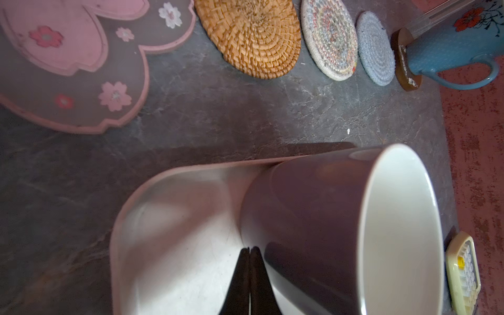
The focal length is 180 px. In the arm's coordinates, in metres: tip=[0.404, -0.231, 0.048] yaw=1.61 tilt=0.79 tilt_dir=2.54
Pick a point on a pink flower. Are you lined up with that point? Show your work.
Pink flower: at (114, 97)
Spot straight below the gripper: (223, 241)
Gap right in the picture: about -0.067 m
Gap up in the picture: about 0.081 m
Picture right, in the arm's axes = (cos(yaw), sin(yaw)) = (cos(1.61), sin(1.61)) = (-0.039, 0.999)
Picture up, in the arm's axes = (-sin(yaw), cos(yaw)) = (-0.999, -0.039)
Move = gap right * picture right + gap up * picture up = -0.067 * (-0.039, 0.999) + 0.081 * (-0.999, -0.039) = (-0.078, -0.070) m
Target = tip + move = (0.404, -0.231) + (-0.078, -0.070) = (0.326, -0.301) m
Length of the move = sqrt((-0.078)^2 + (-0.070)^2) = 0.105 m
Lined up (within 0.02 m)? 0.105 >= 0.02, so no
